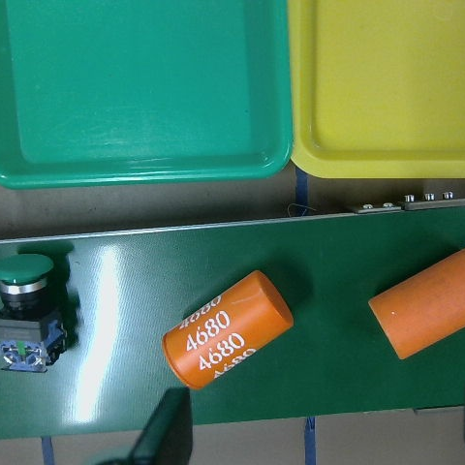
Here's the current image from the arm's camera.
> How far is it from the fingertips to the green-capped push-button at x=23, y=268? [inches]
About 10.1in.
